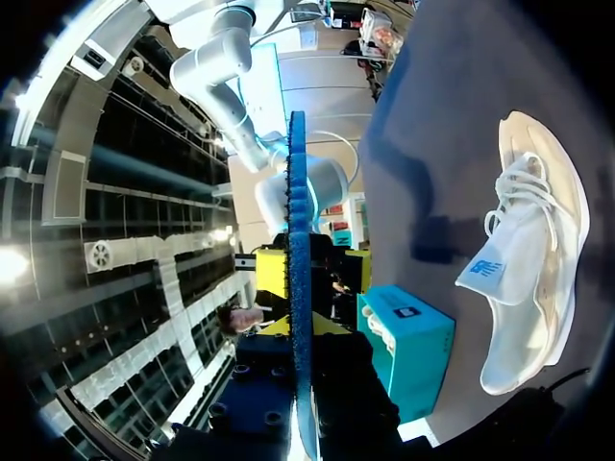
front-most of the point at [211, 85], the point at [162, 362] ... The point at [211, 85].
front-most of the point at [453, 321], the point at [152, 109] ... The point at [453, 321].
depth reading for the point at [173, 158] ... 4.72 meters.
distance from the point at [453, 321] to the point at [152, 109] ... 6.71 meters.
distance camera to the point at [159, 252] ... 4.35 meters.
camera depth of the point at [186, 106] ... 4.78 meters.
